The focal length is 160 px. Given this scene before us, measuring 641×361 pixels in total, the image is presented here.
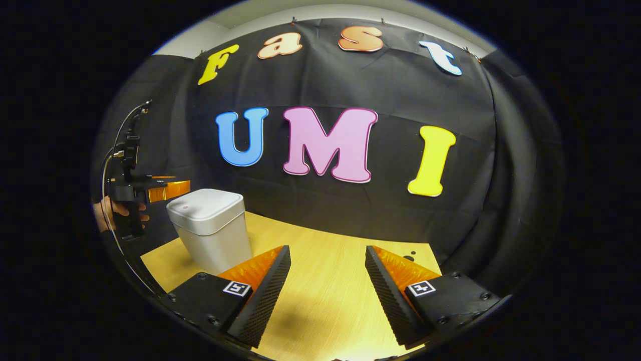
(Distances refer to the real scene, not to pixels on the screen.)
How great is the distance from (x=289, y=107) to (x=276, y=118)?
0.243ft

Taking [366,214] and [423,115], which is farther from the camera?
[366,214]

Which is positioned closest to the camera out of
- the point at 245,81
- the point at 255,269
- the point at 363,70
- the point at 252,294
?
the point at 252,294

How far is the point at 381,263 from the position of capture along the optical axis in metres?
0.10

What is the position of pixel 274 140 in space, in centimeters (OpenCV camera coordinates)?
(-20.1, -21.3, 60.9)

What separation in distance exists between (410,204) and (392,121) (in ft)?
1.21

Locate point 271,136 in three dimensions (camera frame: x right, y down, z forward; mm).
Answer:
(-215, -231, 607)

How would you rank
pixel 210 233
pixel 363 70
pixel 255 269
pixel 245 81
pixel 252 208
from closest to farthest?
1. pixel 255 269
2. pixel 210 233
3. pixel 363 70
4. pixel 245 81
5. pixel 252 208

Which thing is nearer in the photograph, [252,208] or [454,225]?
[454,225]

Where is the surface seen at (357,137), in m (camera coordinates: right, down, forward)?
(0.117, -0.192, 0.524)

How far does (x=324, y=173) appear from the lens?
614mm

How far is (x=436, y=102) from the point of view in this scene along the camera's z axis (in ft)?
1.31

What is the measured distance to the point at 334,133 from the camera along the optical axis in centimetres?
53.8

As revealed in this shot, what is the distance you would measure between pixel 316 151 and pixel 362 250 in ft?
1.65

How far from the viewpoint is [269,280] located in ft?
0.27

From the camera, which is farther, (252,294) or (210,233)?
(210,233)

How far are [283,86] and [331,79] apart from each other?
19.8 centimetres

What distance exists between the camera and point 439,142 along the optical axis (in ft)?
1.47

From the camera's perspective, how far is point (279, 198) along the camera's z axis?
0.74m

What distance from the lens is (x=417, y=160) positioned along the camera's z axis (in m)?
0.50

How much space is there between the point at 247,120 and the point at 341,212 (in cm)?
62.8

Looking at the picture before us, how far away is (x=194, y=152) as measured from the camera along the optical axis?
740mm

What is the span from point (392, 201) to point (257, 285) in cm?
60.3
